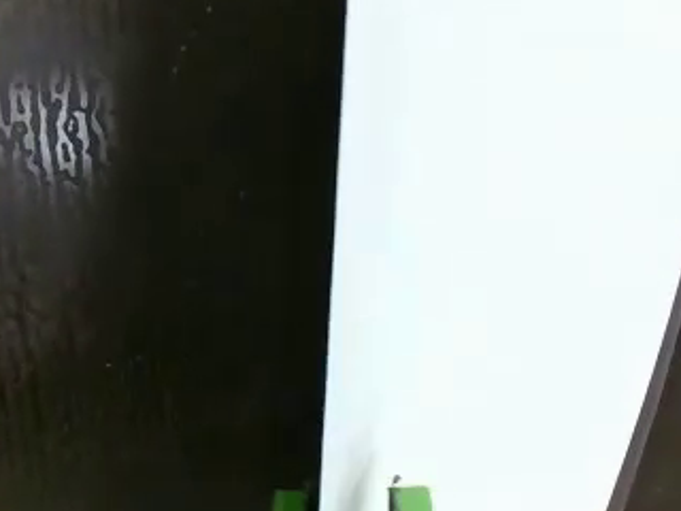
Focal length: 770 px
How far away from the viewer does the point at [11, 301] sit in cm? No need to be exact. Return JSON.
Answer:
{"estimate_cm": 14}
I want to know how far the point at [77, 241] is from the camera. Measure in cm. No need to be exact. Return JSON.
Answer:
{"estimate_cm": 14}
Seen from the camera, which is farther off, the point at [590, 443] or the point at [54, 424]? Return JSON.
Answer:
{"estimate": "point at [590, 443]"}
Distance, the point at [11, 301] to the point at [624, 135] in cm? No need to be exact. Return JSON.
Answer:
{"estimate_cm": 17}
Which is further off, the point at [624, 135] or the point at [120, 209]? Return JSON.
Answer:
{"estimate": "point at [624, 135]"}
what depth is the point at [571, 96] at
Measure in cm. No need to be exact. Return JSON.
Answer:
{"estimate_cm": 19}
